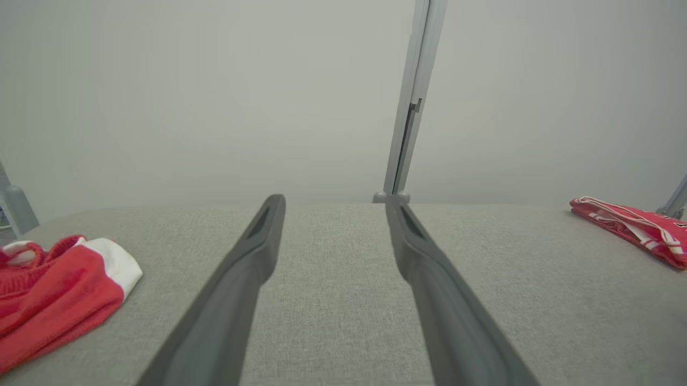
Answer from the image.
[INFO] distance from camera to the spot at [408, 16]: 55.6 centimetres
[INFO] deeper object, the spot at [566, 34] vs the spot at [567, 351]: The spot at [566, 34]
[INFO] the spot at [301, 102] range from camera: 60.9 centimetres
